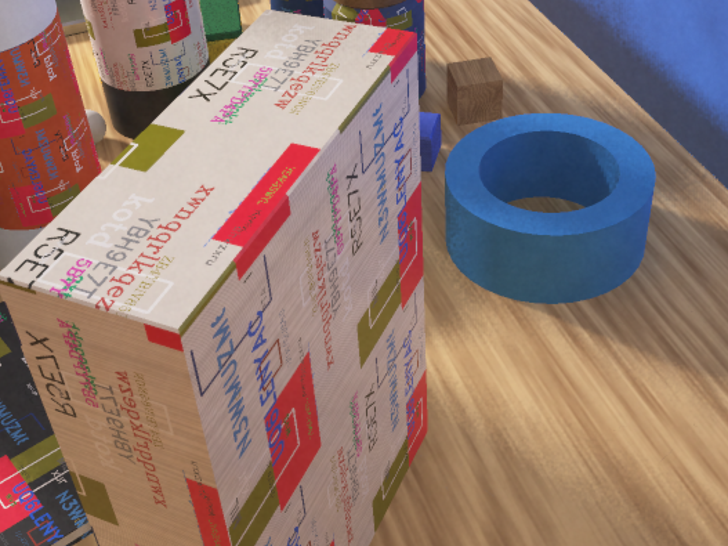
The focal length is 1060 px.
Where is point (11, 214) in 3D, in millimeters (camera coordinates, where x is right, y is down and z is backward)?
(-196, -32, -580)

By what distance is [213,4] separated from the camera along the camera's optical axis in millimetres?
797

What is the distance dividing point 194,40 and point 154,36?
3.2 centimetres

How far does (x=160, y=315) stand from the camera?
269 millimetres

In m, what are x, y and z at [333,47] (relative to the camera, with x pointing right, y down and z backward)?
(-0.011, -0.078, -0.366)

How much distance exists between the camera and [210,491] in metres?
0.310

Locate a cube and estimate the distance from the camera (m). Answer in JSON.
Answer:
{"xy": [474, 90], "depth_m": 0.693}

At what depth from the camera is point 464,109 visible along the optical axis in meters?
0.701

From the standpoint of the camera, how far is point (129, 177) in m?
0.315

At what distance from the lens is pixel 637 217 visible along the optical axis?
559mm

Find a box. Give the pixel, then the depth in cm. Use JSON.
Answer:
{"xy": [242, 326], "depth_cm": 29.7}

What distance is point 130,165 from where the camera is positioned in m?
0.320

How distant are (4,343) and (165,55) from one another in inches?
8.76

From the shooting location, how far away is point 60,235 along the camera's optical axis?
0.296m
